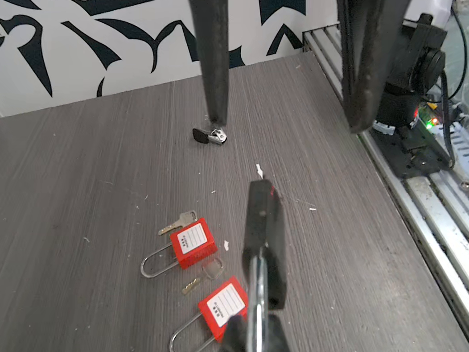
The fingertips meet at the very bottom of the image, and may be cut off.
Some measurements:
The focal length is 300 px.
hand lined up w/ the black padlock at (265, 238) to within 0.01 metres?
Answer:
No
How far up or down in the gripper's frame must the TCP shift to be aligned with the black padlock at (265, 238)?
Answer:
Up by 1.1 inches
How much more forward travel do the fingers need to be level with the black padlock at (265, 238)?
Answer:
About 0.5 inches
